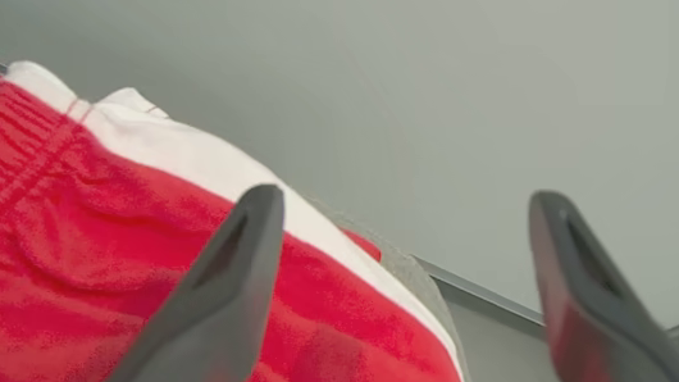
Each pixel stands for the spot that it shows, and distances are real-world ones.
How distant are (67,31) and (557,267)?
502 mm

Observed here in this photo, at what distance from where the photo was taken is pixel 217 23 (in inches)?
19.25

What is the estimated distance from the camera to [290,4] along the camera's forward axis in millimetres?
470

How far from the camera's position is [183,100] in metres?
0.558

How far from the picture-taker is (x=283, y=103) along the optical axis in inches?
21.80

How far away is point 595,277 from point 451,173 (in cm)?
53.4

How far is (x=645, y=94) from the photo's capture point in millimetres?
509

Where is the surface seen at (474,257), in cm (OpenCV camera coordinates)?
(15.6, 7.5, 71.9)

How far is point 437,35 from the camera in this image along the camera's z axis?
1.590 feet

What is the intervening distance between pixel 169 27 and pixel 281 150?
15.7 centimetres

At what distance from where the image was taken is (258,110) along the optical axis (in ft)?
1.849

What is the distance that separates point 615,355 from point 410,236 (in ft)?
2.068

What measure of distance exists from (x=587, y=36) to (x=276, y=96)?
26.3cm

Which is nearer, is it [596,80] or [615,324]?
[615,324]

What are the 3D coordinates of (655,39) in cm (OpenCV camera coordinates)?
(24.7, -12.0, 46.5)

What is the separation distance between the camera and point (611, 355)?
72 mm

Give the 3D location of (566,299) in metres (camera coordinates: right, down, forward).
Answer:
(0.030, 0.014, 0.080)

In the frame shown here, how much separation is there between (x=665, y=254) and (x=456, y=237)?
0.789 ft

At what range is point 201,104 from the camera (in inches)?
22.14
